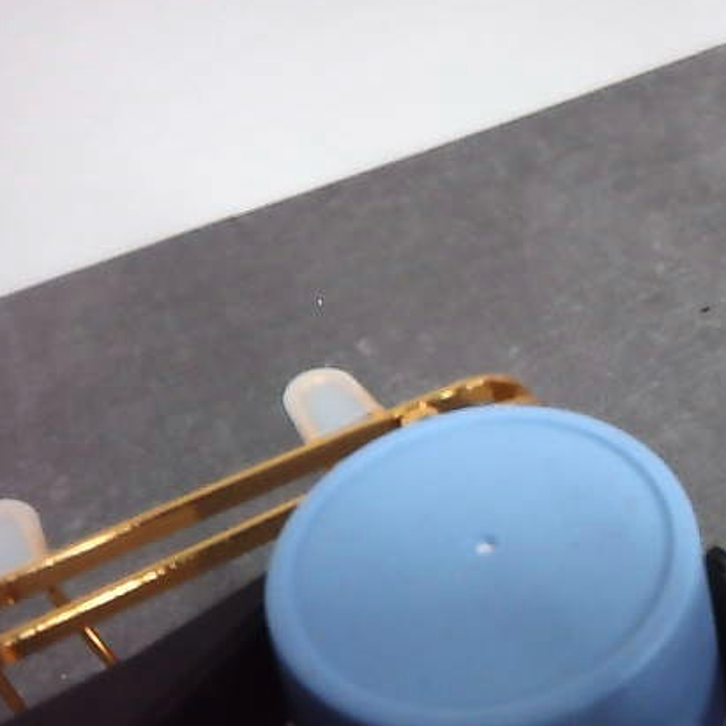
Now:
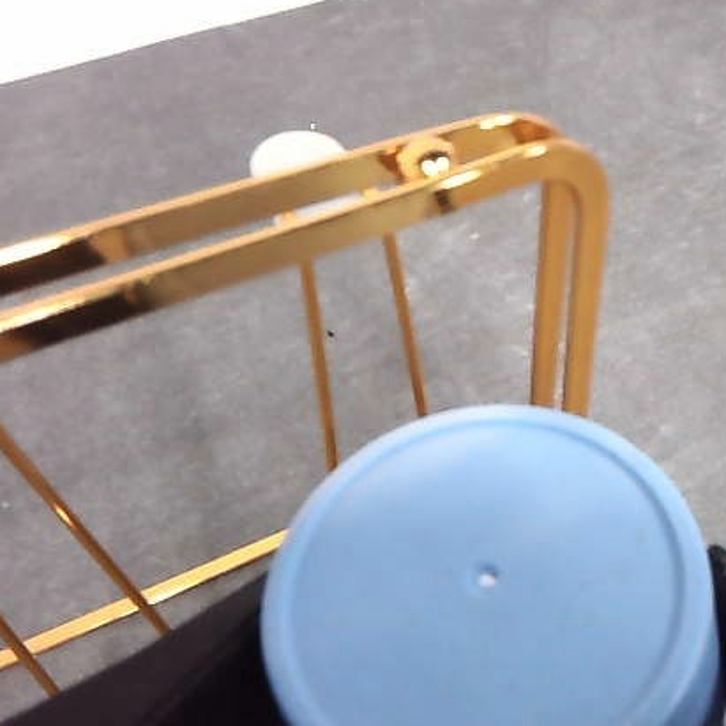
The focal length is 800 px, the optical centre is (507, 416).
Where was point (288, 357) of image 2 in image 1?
hidden
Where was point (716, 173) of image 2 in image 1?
[678, 317]
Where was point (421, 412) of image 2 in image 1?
hidden
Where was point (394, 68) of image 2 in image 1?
[388, 242]
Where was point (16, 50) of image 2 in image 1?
[53, 253]
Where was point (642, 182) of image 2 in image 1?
[613, 330]
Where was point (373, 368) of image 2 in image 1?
hidden
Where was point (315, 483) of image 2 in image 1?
hidden
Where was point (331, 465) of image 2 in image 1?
hidden
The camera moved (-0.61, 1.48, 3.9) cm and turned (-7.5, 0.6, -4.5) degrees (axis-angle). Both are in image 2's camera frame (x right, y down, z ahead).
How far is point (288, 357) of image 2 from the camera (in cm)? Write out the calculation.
In image 1: hidden, so can't triangulate
Estimated depth: about 32.4 cm
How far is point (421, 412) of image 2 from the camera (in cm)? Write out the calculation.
In image 1: hidden, so can't triangulate
Estimated depth: about 29.5 cm
